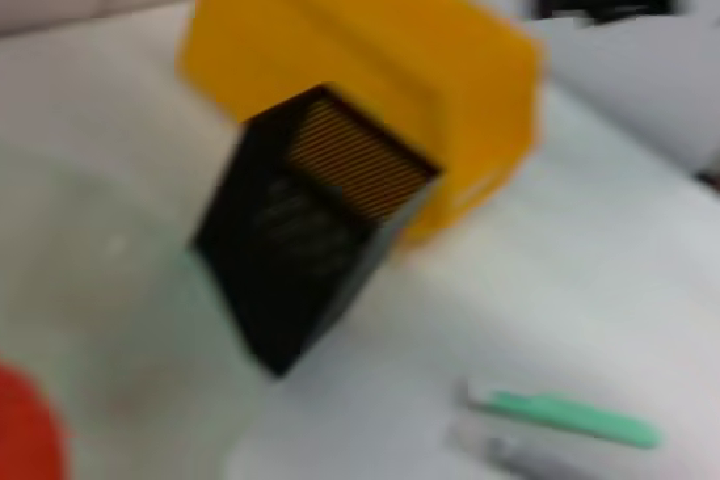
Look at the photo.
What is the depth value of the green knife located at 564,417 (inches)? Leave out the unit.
16.6

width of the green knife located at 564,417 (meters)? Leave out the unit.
0.017

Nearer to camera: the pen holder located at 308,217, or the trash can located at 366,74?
pen holder

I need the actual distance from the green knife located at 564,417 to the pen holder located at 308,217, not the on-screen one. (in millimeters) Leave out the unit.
199

